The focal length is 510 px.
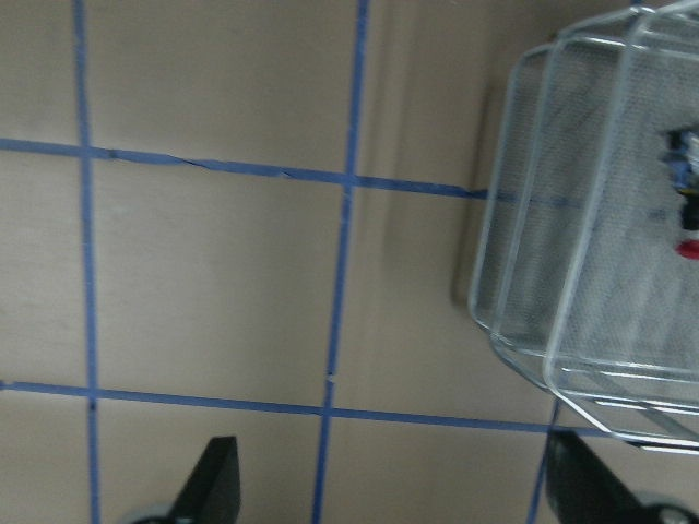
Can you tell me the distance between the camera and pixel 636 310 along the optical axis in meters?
0.494

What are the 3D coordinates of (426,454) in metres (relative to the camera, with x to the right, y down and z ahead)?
(0.081, 0.208, 0.548)

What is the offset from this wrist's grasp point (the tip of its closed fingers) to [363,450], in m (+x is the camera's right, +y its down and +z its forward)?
(0.000, 0.144, 0.384)

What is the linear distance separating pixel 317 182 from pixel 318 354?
6.81 inches

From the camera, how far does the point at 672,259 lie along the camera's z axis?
48.6 centimetres

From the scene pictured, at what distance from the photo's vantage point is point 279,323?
50.6 centimetres

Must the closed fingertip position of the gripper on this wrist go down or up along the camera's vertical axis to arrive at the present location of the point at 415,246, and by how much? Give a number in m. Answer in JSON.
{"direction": "up", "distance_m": 0.073}

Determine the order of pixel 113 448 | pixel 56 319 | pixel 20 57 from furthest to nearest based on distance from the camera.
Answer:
pixel 113 448
pixel 56 319
pixel 20 57

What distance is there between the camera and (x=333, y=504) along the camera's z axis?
1.839ft

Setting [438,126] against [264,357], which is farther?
[264,357]

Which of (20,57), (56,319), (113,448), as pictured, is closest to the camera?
(20,57)

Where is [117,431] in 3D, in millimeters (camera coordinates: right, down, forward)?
(-245, 178, 530)

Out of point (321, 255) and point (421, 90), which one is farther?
point (321, 255)

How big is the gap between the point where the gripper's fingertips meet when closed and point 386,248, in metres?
0.338

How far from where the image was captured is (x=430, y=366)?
20.57 inches

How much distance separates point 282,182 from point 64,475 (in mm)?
395

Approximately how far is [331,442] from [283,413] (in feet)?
0.202

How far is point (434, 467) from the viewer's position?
1.813 feet

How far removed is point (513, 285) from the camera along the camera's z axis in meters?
0.499

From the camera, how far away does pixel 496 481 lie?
0.559m

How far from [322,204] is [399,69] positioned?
0.454 ft

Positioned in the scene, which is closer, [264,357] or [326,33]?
[326,33]

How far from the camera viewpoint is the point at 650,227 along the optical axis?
1.573 ft

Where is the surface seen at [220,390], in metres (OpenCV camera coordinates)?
(-0.135, 0.132, 0.522)

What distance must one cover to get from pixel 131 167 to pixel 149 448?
0.961ft

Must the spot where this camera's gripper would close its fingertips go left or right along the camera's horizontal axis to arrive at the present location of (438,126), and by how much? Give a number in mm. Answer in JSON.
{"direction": "right", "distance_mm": 67}

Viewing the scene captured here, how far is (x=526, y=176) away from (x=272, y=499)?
0.431 metres
